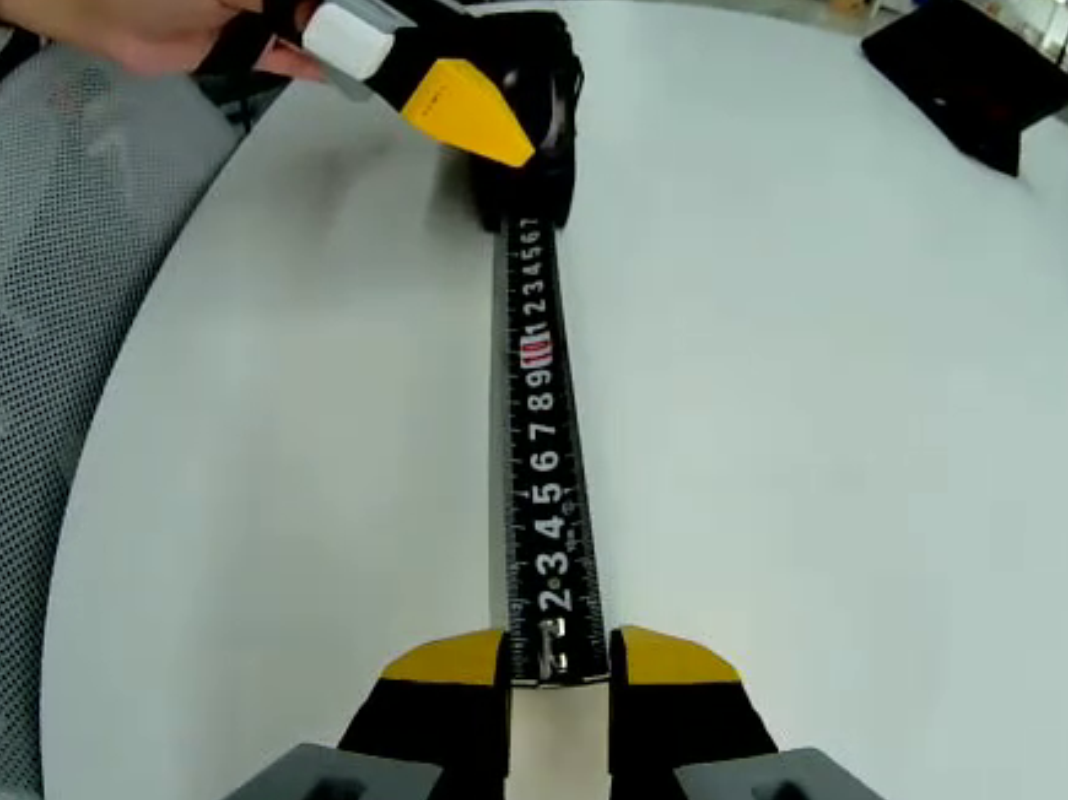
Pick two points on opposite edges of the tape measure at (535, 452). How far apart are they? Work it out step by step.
Actual span: about 2.0 cm
Edges: (505, 456), (581, 448)
Span in pixels = sqrt((581 - 505)^2 + (456 - 448)^2) = 76 px
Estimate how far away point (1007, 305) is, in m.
0.21
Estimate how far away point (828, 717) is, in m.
0.11
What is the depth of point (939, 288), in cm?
21.2
